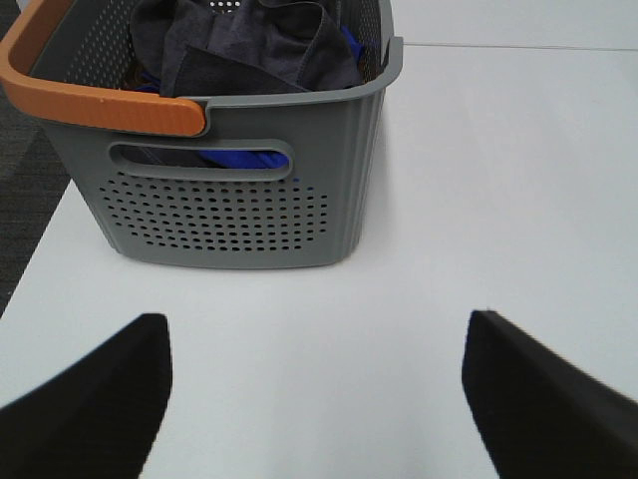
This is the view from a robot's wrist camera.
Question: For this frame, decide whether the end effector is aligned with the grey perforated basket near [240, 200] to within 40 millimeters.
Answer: No.

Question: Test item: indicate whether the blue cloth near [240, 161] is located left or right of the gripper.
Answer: Left.

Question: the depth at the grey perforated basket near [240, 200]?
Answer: ~362 millimeters.

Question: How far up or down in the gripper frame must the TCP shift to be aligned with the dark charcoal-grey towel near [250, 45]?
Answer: Up: 58 millimeters.

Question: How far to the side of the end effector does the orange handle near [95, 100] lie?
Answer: Left: 125 millimeters.

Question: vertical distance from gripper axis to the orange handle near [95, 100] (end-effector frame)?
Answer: Up: 34 millimeters.

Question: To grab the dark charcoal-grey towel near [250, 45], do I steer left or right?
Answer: Left.

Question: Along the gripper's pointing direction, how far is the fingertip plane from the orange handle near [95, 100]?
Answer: ~190 millimeters.

